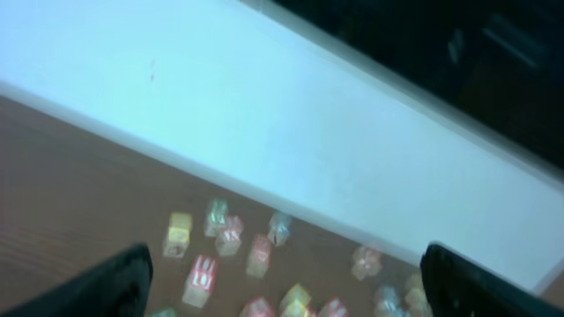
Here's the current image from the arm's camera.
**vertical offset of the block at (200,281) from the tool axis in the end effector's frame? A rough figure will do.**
It's 9 inches down in the gripper's frame.

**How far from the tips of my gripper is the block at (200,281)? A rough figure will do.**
Looks like 12 inches.

